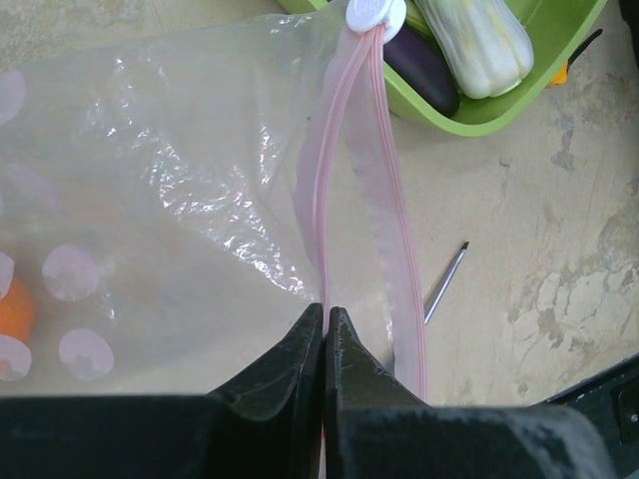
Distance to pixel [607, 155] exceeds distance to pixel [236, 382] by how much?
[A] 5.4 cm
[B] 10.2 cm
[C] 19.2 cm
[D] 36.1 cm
D

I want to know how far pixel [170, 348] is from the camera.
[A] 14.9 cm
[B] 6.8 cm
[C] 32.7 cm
C

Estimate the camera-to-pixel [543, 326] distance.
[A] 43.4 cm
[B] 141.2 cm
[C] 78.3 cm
A

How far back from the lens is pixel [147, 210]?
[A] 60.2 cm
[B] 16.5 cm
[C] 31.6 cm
C

